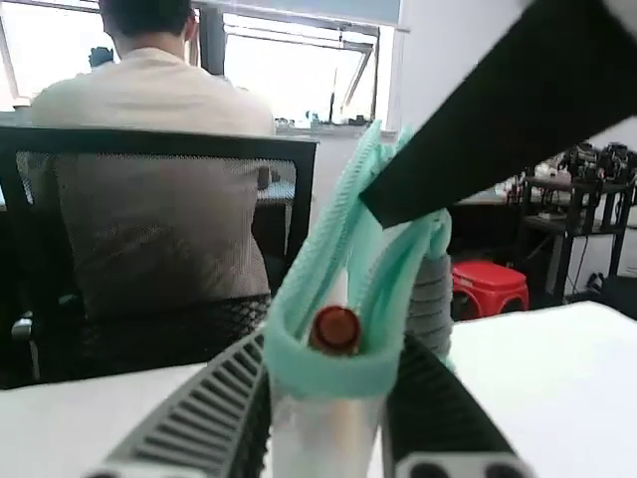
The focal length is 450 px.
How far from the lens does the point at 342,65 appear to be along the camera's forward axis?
2.57 m

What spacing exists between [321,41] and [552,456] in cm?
250.4

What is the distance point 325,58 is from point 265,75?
0.36 meters

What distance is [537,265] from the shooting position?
7.607 ft

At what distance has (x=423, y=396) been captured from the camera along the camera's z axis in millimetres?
96

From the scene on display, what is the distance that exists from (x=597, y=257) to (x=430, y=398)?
8.942 feet

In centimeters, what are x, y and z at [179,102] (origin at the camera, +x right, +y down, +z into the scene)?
(-22.3, -22.1, 72.5)

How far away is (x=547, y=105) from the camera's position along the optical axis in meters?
0.07

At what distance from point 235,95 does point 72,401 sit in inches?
21.53

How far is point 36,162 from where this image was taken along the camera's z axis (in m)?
0.61

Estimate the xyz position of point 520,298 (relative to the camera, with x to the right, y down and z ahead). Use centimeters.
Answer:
(90.8, 26.5, 203.3)

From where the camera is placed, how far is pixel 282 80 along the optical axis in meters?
2.52

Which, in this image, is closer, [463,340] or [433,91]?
[463,340]

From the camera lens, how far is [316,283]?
107 millimetres

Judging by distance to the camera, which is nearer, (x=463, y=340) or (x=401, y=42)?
(x=463, y=340)

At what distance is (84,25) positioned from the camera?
2126 mm

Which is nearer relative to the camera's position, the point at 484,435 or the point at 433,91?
the point at 484,435

